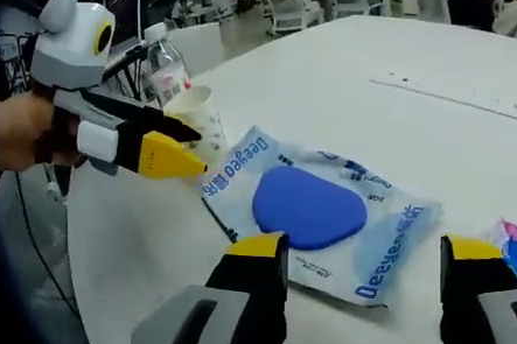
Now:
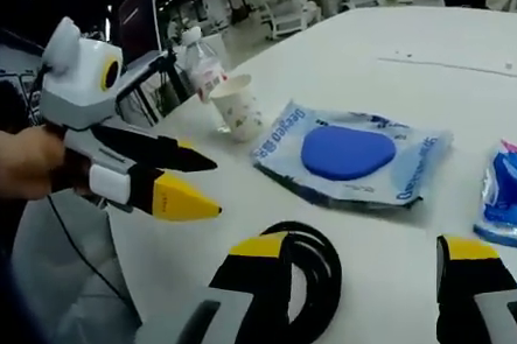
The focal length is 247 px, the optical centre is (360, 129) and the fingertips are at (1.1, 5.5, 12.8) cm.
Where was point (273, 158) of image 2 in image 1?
[222, 198]
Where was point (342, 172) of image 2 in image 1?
[296, 237]
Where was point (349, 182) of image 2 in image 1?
[302, 254]
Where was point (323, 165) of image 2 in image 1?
[276, 222]
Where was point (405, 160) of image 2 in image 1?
[376, 235]
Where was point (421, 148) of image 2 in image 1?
[400, 221]
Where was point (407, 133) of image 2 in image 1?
[386, 195]
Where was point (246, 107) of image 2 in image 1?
[202, 129]
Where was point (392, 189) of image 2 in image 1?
[352, 278]
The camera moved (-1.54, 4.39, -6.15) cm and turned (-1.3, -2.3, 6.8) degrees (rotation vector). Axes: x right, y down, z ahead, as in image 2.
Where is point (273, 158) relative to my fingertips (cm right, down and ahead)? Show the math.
Same point in image 1: (222, 198)
Lens distortion: too large to triangulate
Depth ~ 27.7 cm
Right of the camera ~ -10.3 cm
Down from the camera ~ 3.4 cm
From the fingertips = (right, down, depth) - fingertips = (-10.3, 3.4, 27.7) - (1.1, 5.5, 12.8) = (-11.4, -2.1, 14.9) cm
If I closed now, would that point be between the fingertips? no
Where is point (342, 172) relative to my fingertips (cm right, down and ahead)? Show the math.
Same point in image 1: (296, 237)
Lens distortion: too large to triangulate
Depth ~ 23.6 cm
Right of the camera = (x - centre x) * depth / focal length = (342 - 360) * 23.6 / 247 = -1.7 cm
Down from the camera = (y - centre y) * depth / focal length = (172 - 129) * 23.6 / 247 = 4.1 cm
From the fingertips = (right, down, depth) - fingertips = (-1.7, 4.1, 23.6) - (1.1, 5.5, 12.8) = (-2.8, -1.4, 10.8) cm
If I closed now, would that point be between the fingertips? no
